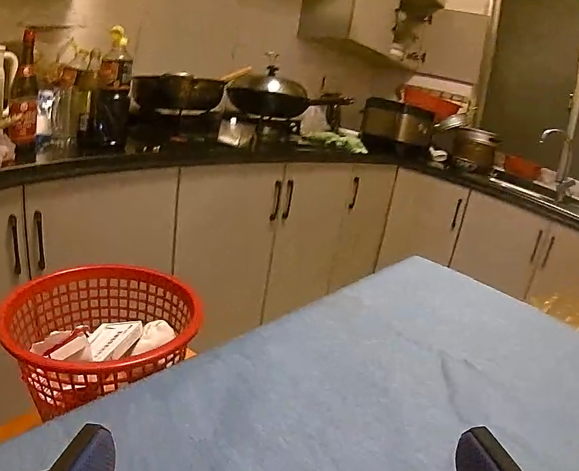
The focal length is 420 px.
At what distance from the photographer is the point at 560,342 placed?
46.4 cm

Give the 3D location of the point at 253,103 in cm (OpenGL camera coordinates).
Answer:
(-12.6, 47.8, -144.2)

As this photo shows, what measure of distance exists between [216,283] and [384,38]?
1.433 m

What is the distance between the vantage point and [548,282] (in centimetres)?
141.0

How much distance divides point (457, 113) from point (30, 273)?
195.1cm

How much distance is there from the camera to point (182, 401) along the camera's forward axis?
26.8 centimetres

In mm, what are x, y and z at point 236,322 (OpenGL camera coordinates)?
(-173, -283, -1330)

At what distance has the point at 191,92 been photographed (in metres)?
1.121

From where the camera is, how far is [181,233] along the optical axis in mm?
1046

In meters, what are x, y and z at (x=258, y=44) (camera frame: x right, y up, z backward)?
(-0.129, 0.830, -1.667)

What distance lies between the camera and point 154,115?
1212mm

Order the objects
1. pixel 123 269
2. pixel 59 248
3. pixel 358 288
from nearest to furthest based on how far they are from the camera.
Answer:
1. pixel 123 269
2. pixel 358 288
3. pixel 59 248

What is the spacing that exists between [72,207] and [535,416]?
2.834 ft

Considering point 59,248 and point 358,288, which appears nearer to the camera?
point 358,288

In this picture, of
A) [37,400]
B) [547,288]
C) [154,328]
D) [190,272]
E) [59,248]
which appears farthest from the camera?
[547,288]

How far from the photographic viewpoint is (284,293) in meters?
1.491

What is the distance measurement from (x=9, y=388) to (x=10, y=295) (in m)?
0.617

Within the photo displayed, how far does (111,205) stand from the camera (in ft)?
2.836

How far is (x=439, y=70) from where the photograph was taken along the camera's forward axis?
2104 millimetres

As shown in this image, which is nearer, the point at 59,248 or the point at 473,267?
the point at 59,248

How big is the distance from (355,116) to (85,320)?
80.27 inches

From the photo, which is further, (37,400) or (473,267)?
(473,267)

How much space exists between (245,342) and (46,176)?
611mm
